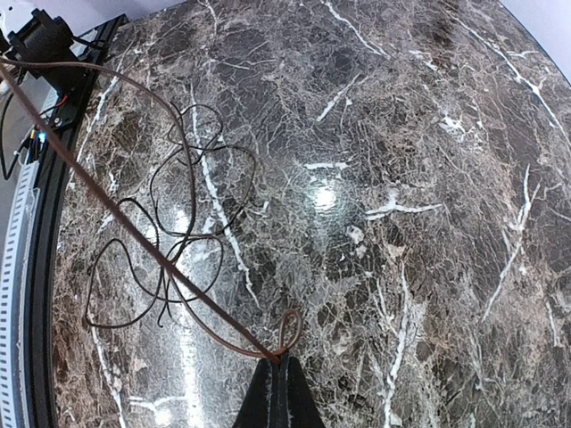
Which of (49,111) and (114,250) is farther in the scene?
(49,111)

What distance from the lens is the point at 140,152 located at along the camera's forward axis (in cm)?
32.4

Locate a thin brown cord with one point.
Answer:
(253,346)

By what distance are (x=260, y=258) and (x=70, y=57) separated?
432mm

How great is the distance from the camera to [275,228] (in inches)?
10.32

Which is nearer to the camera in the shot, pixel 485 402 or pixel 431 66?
pixel 485 402

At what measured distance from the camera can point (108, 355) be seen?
24.1 centimetres

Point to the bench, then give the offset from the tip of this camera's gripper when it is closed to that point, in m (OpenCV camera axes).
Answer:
[401, 133], offset (0.122, -0.132, 0.183)

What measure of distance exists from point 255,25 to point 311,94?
17.4 cm

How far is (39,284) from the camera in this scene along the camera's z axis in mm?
283

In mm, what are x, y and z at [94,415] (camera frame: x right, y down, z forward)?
(-180, 197, 219)

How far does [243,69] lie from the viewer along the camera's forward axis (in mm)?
346

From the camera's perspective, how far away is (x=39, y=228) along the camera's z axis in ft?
1.028

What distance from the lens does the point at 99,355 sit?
9.52 inches

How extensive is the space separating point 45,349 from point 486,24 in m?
0.728

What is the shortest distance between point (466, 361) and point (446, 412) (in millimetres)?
44

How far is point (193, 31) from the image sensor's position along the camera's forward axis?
15.92 inches

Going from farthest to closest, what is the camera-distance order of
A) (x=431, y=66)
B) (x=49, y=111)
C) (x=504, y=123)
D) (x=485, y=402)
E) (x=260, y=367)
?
(x=49, y=111) → (x=431, y=66) → (x=504, y=123) → (x=485, y=402) → (x=260, y=367)

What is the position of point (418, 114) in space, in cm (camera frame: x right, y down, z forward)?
(14.6, -10.3, 28.2)
